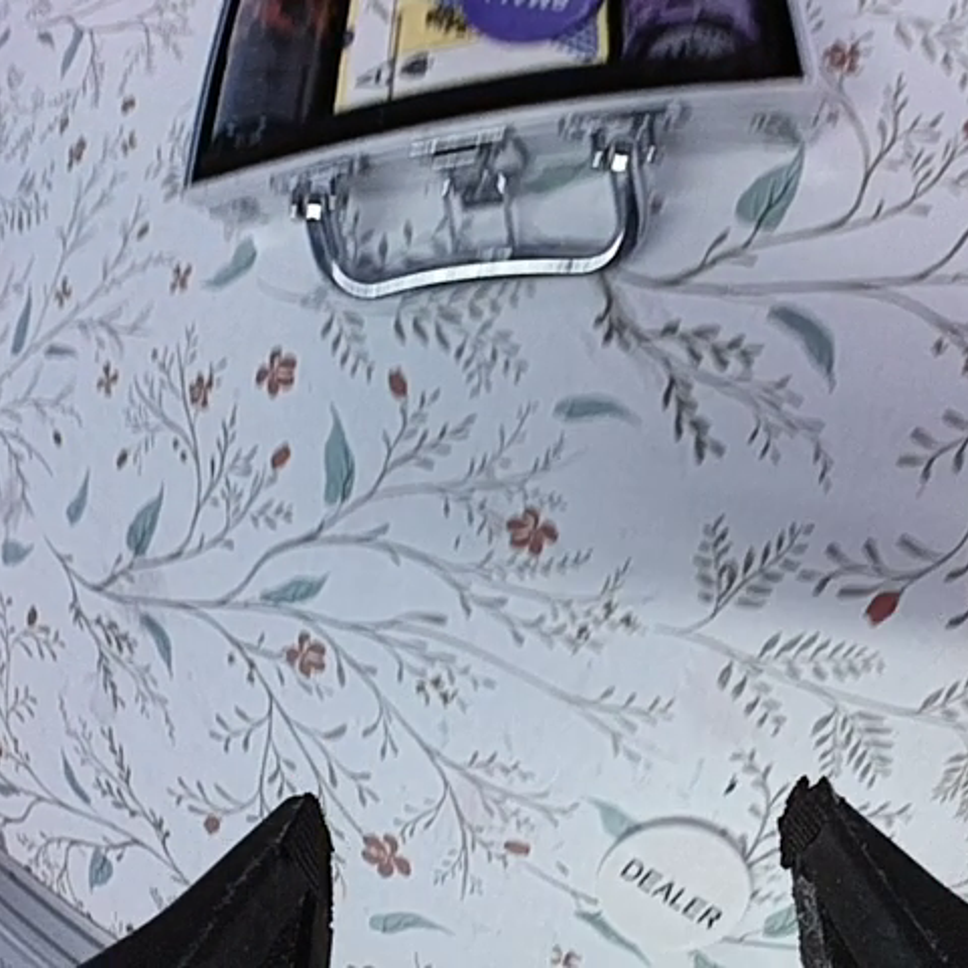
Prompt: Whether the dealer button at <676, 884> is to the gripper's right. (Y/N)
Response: Y

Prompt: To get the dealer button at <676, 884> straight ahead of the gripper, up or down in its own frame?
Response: down

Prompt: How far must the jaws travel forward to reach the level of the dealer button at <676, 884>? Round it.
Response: approx. 5 cm

